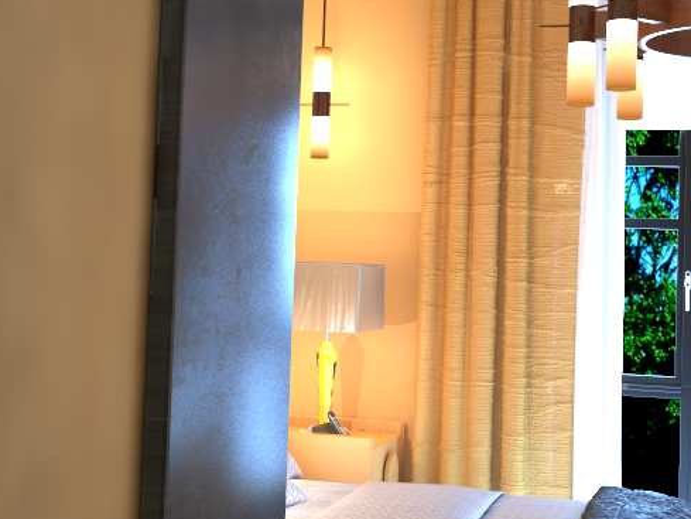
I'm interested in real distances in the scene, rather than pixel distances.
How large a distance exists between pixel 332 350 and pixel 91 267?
13.3ft

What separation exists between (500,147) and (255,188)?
376cm

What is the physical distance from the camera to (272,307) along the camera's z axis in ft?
7.36

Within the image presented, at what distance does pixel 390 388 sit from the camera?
6070 millimetres

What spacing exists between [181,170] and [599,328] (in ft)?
13.7

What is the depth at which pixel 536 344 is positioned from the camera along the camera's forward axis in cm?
575

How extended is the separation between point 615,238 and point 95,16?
4390mm

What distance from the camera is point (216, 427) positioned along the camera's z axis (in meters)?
1.99

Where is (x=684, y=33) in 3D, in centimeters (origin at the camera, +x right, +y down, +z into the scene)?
(112, -75, 414)

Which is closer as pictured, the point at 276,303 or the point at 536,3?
the point at 276,303

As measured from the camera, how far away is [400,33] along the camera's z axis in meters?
6.09

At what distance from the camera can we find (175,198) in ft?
5.93

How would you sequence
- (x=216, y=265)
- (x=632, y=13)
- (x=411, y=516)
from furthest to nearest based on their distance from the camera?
(x=411, y=516) → (x=632, y=13) → (x=216, y=265)

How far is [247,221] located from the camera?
2.10 meters

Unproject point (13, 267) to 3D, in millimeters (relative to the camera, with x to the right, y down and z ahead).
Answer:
(-383, 10, 1441)

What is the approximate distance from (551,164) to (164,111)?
4.11m

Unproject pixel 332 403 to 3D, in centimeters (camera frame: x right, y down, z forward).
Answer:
(-6, 70, 614)

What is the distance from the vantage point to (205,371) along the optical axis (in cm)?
194

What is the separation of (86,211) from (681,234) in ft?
15.7

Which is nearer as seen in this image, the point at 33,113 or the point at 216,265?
the point at 33,113

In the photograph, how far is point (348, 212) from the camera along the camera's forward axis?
6.14m

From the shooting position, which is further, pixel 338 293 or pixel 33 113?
pixel 338 293

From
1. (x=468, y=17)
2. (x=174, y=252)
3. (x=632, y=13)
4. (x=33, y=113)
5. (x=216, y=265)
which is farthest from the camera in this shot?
(x=468, y=17)
